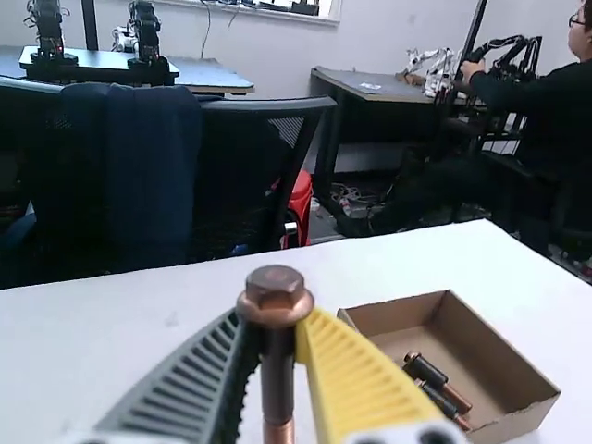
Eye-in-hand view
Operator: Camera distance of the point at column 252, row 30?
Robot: Estimated at 2.281 m.
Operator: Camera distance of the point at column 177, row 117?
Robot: Estimated at 0.631 m.
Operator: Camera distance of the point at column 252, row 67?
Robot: Estimated at 2.355 m.
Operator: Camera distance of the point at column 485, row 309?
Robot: Estimated at 0.613 m.
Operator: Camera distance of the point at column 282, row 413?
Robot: Estimated at 0.134 m.
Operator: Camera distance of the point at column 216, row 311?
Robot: Estimated at 0.523 m.
